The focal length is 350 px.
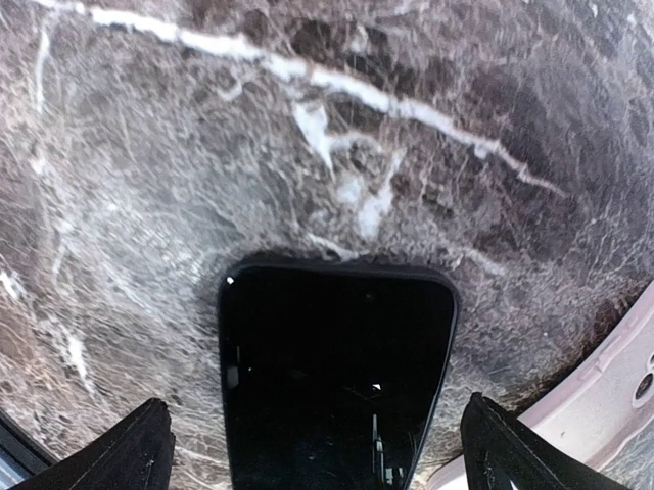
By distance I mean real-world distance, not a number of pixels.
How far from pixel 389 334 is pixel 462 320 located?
2.6 centimetres

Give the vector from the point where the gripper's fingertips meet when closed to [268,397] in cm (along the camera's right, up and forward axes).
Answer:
(-1.7, 0.0, 1.8)

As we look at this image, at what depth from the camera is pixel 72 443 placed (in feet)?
0.40

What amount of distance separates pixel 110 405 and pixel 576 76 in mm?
219

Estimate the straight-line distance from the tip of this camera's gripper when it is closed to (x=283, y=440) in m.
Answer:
0.03

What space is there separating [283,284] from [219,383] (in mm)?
45

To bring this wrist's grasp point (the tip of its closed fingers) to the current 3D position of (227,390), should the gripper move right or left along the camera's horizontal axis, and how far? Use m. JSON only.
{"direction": "left", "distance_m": 0.031}

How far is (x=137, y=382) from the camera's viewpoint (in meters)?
0.11

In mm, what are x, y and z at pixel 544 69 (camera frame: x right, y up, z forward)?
(76, 59, 90)

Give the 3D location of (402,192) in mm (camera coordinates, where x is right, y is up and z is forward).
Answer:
(25, 16, 100)

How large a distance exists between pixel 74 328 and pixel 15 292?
3.4cm

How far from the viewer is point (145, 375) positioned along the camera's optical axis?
0.11 metres

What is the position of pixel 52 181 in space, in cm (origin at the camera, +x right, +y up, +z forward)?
(-9.3, 2.3, 9.8)

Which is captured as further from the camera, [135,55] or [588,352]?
[588,352]

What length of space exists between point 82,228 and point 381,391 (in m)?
0.12

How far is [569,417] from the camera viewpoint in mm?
114

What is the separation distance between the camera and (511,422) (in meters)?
0.07

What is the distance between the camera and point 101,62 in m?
0.09

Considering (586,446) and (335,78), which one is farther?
(586,446)

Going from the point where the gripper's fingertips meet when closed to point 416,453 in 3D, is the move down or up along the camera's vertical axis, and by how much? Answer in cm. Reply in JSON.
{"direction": "down", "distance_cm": 3.1}

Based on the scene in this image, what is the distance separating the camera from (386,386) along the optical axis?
0.11m

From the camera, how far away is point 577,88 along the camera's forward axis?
9.1 cm

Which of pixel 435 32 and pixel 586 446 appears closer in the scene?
pixel 435 32

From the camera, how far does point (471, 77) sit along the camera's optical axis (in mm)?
92

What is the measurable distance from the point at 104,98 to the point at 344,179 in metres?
0.08
